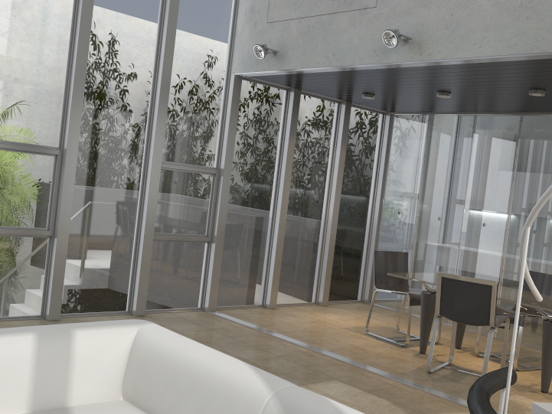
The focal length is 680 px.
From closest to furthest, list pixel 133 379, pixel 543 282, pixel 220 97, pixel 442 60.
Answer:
pixel 133 379
pixel 442 60
pixel 543 282
pixel 220 97

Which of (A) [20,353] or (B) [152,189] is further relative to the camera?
(B) [152,189]

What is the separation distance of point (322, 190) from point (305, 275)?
3.67 feet

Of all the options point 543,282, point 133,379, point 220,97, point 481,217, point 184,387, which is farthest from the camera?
point 481,217

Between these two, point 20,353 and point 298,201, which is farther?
point 298,201

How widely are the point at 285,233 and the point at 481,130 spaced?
2749 millimetres

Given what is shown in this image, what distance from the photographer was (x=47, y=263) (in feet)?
21.5

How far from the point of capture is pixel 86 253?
6.80 meters

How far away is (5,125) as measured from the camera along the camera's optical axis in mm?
6169

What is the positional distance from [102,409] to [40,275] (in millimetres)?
3594

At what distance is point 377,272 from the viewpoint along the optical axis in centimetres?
743

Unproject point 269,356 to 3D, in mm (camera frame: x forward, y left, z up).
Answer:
(6015, 52, -1327)

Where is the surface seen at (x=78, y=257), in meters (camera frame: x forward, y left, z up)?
(6.75, 1.93, -0.49)

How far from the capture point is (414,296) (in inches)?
276

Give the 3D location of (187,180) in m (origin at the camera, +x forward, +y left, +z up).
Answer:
(7.48, 0.96, 0.28)

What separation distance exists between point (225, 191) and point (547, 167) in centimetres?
369

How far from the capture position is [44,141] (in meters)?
6.41

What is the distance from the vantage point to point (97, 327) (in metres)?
3.46

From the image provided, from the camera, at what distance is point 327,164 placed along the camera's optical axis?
8863 millimetres

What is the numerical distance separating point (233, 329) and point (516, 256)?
3.43m

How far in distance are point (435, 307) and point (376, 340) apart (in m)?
1.27

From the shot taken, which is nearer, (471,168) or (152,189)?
(152,189)

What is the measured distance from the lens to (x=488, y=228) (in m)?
8.14
